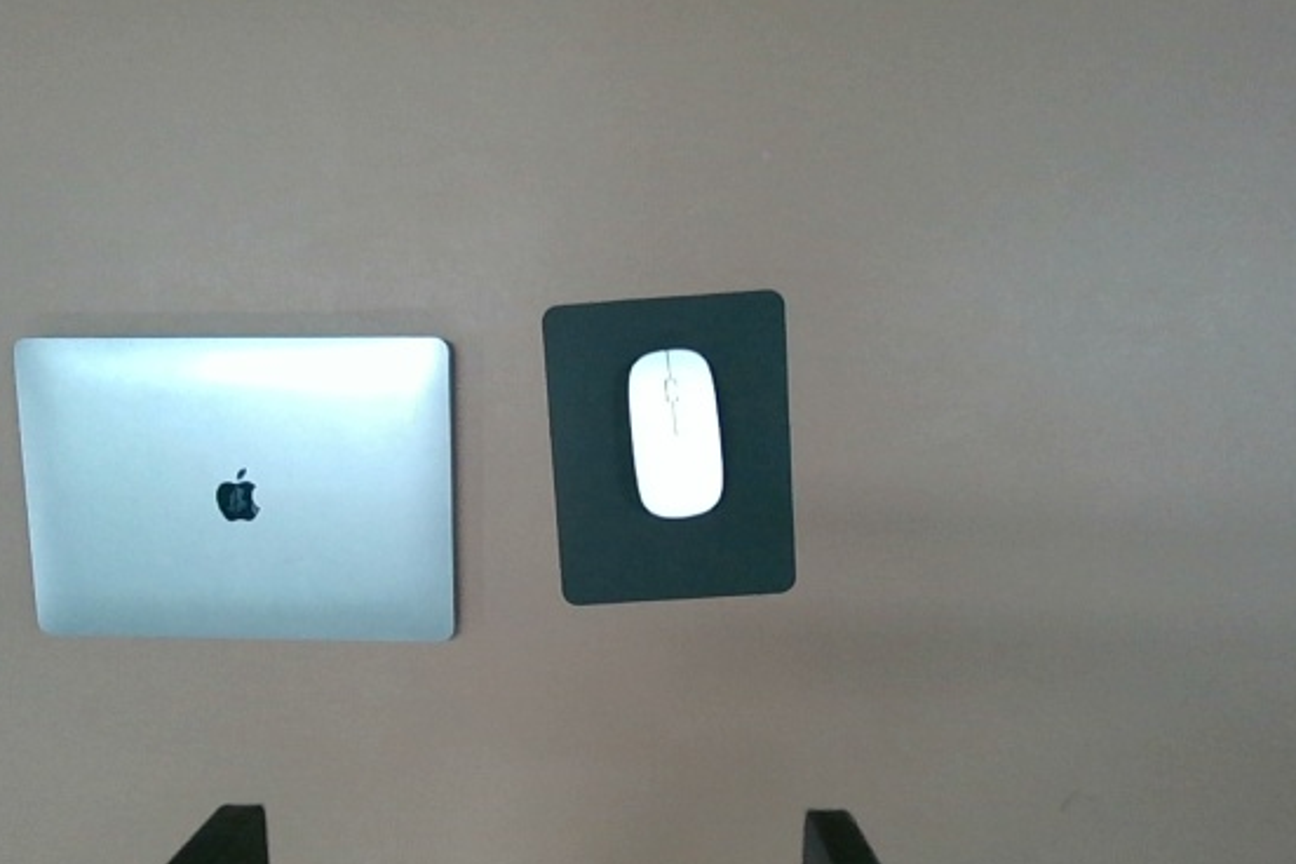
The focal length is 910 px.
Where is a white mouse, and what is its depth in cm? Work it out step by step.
Location: (670, 386)
Edge pixels: (668, 351), (683, 517)
Size in pixels = √((683 − 668)² + (517 − 351)²) = 167 px
Physical size ≈ 11.1 cm
Distance from the camera = focal length × physical size / size in pixels = 910 × 11.1 / 167 = 60.5 cm
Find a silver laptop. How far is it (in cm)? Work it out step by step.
Location: (238, 489)
Edge pixels: (26, 489), (451, 489)
Size in pixels = 451 − 26 = 425 px
Physical size ≈ 30.4 cm
Distance from the camera = focal length × physical size / size in pixels = 910 × 30.4 / 425 = 65.1 cm
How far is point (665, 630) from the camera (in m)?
0.649
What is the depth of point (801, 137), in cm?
60.0
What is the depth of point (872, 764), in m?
0.659
